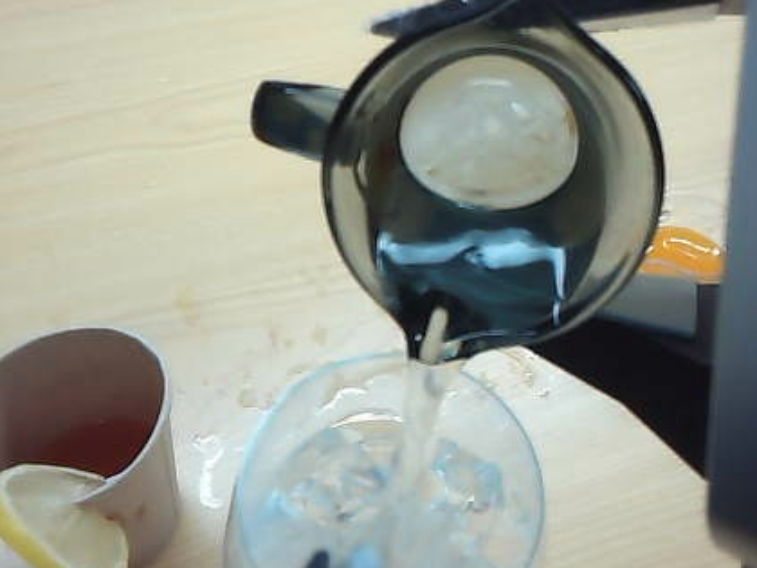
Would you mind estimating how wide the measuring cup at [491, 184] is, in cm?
5.9 cm.

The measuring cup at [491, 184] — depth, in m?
0.160 m.

